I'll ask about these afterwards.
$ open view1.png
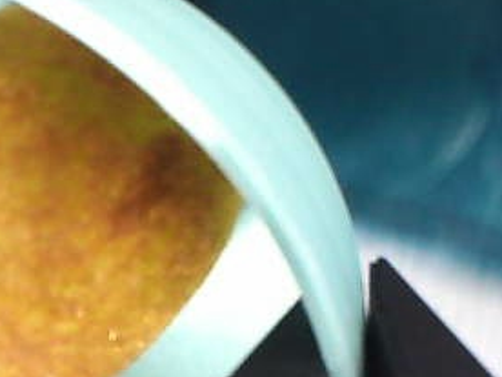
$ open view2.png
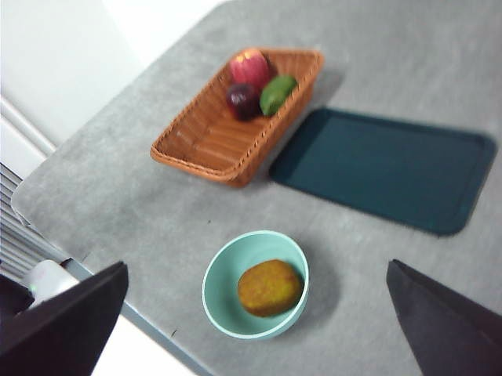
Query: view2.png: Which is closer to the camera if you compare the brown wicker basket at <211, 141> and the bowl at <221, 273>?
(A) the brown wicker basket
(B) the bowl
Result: (B) the bowl
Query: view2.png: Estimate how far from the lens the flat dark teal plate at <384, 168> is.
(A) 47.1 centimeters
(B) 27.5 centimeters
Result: (A) 47.1 centimeters
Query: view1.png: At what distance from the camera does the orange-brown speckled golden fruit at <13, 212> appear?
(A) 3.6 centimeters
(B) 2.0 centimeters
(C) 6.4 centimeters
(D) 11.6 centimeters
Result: (D) 11.6 centimeters
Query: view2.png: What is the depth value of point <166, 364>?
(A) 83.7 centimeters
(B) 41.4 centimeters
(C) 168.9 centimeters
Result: (B) 41.4 centimeters
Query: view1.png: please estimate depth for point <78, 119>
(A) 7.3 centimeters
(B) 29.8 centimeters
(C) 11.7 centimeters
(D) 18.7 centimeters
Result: (C) 11.7 centimeters
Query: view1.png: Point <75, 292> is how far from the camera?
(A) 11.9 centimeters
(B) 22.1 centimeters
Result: (A) 11.9 centimeters
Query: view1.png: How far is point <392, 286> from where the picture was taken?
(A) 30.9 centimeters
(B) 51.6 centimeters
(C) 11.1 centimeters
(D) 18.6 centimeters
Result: (C) 11.1 centimeters
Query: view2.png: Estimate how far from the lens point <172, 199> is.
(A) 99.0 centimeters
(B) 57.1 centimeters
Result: (B) 57.1 centimeters
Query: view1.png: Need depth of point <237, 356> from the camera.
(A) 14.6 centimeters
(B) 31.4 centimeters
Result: (A) 14.6 centimeters
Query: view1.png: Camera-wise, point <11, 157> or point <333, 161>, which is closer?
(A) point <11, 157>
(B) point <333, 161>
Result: (A) point <11, 157>
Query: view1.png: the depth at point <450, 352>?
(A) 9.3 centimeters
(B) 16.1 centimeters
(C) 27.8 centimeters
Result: (A) 9.3 centimeters
